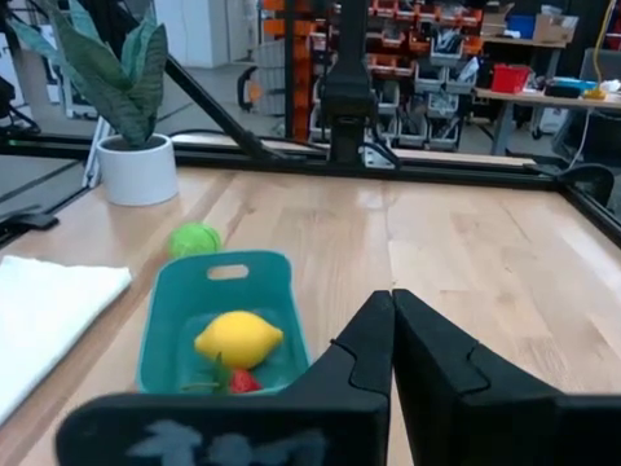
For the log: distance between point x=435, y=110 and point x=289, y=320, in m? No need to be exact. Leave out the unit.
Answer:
2.1
